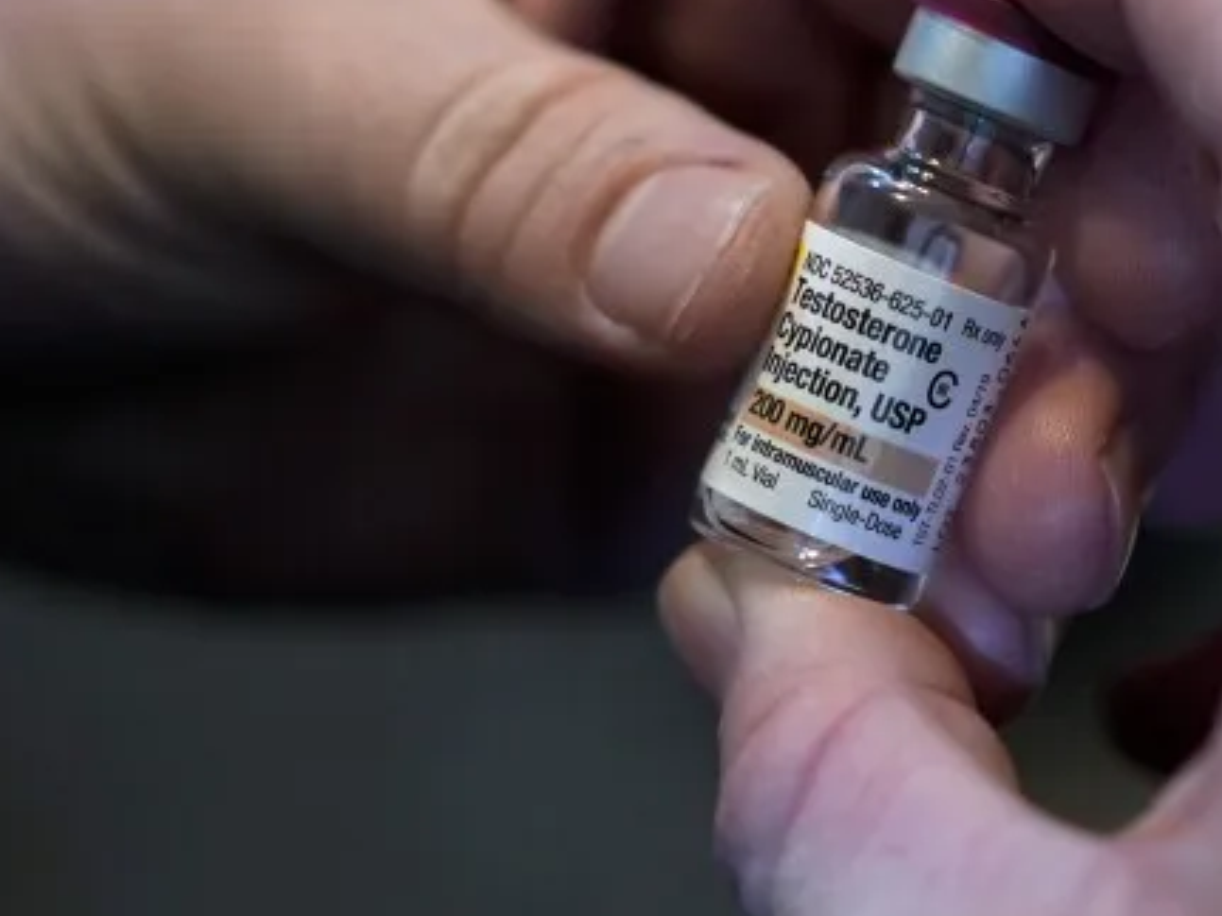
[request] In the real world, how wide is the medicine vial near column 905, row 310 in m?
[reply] 0.015 metres
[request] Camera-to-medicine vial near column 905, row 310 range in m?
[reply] 0.195 metres
